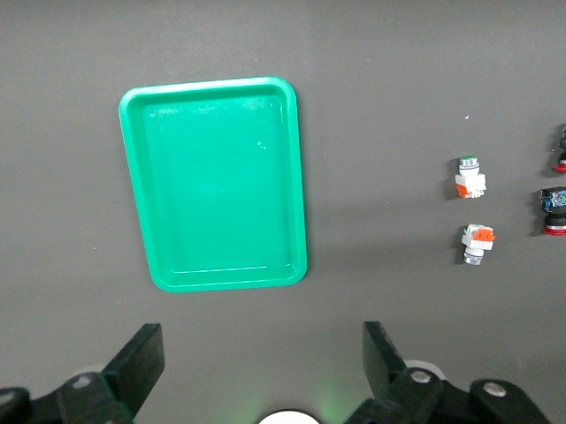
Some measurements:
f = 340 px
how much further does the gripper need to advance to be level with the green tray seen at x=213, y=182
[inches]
The forward offset of the green tray seen at x=213, y=182 from the gripper's fingertips along the tool axis is 15.9 in.
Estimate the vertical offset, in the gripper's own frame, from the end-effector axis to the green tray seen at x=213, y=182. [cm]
The up/down move of the end effector in its own frame that lines it up with the green tray seen at x=213, y=182 is 8.2 cm up.
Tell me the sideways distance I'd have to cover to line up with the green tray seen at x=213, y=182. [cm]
The left-right offset of the green tray seen at x=213, y=182 with respect to the end effector is 10.8 cm to the left.
